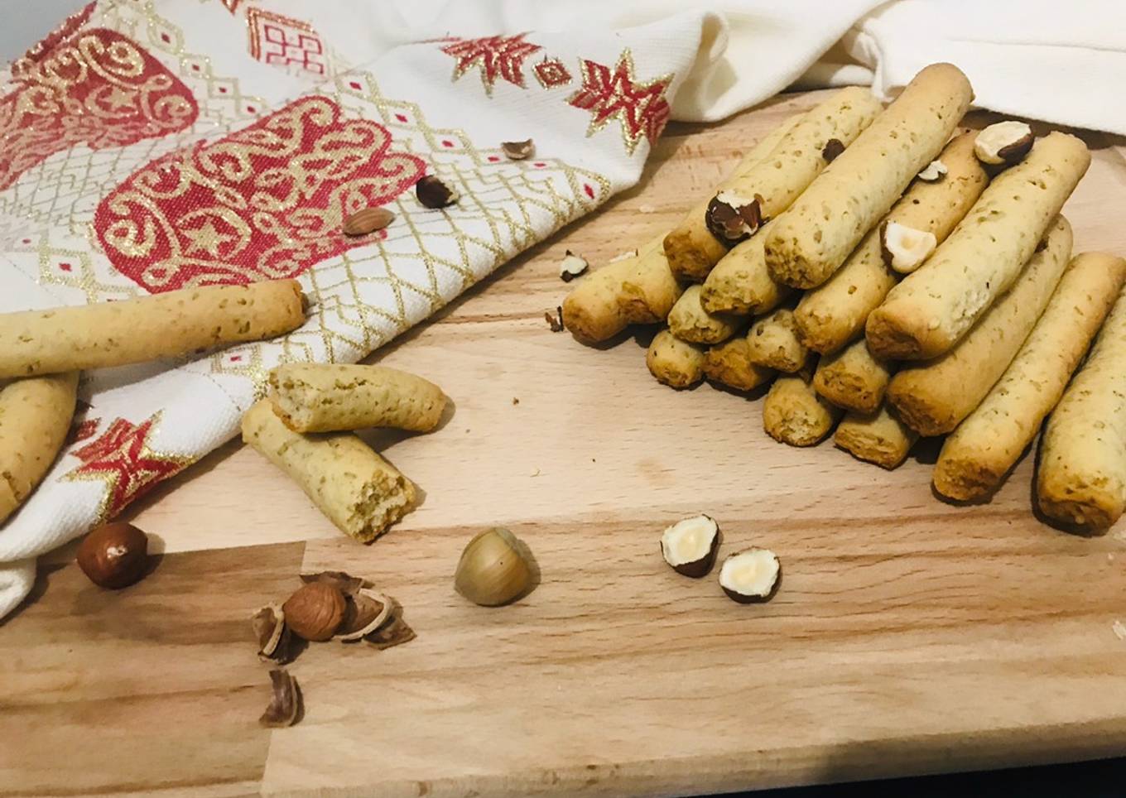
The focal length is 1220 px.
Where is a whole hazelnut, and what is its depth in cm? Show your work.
Position in the image: (114, 555)
Opposite edges: (79, 566), (147, 544)
Size in the image = √((147 - 79)² + (566 - 544)²) = 71 px
Real size ≈ 1.8 cm
Distance = focal length × real size / size in the image = 1220 × 1.8 / 71 = 30.9 cm
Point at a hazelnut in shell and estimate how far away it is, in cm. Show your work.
Position in the image: (492, 569)
Opposite edges: (473, 603), (512, 532)
Size in the image = √((512 - 473)² + (603 - 532)²) = 81 px
Real size ≈ 2.0 cm
Distance = focal length × real size / size in the image = 1220 × 2.0 / 81 = 30.1 cm
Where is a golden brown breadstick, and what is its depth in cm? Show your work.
Position in the image: (642, 274)
Opposite edges: (576, 337), (800, 118)
Size in the image = √((800 - 576)² + (337 - 118)²) = 313 px
Real size ≈ 9.0 cm
Distance = focal length × real size / size in the image = 1220 × 9.0 / 313 = 35.1 cm
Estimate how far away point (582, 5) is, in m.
0.466
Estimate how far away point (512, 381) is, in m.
0.358
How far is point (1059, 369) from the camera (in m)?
0.312
